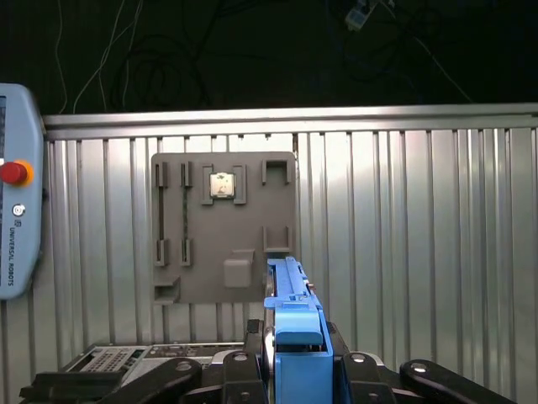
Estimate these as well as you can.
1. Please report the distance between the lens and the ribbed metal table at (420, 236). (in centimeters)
The depth is 49.0 centimeters.
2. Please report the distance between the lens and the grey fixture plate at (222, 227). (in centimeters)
The depth is 47.7 centimeters.
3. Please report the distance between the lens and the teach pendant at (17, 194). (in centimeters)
The depth is 44.5 centimeters.
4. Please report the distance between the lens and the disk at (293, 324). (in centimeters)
The depth is 11.8 centimeters.
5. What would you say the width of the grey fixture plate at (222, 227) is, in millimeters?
202 millimeters wide.
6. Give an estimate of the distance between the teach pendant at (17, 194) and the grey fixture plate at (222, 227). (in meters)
My estimate is 0.280 meters.
